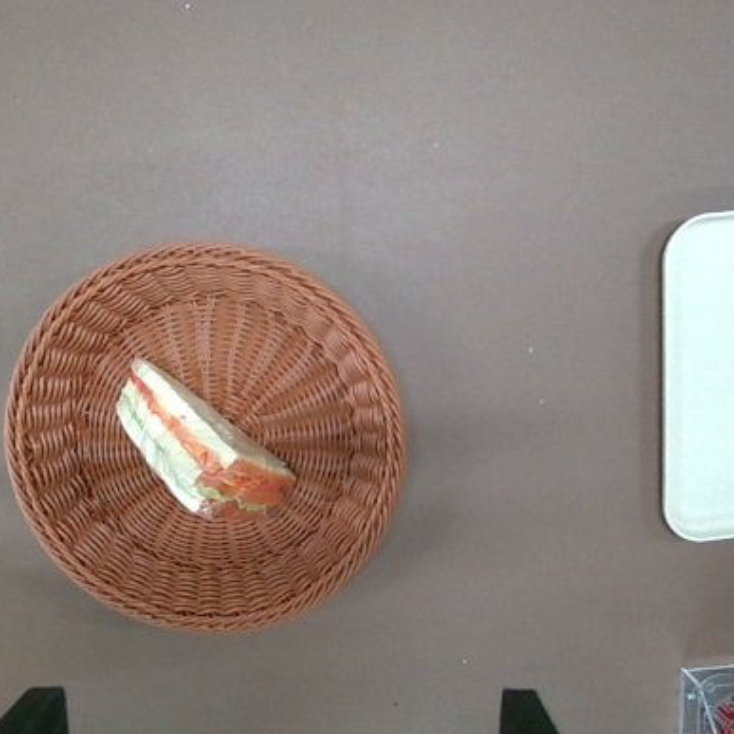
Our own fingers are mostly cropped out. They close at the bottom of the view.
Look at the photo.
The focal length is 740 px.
* **shift to point the gripper at the basket at pixel x=249, y=330:** 58 millimeters to the left, 87 millimeters up
* **the basket at pixel x=249, y=330 distance to camera:** 564 millimeters
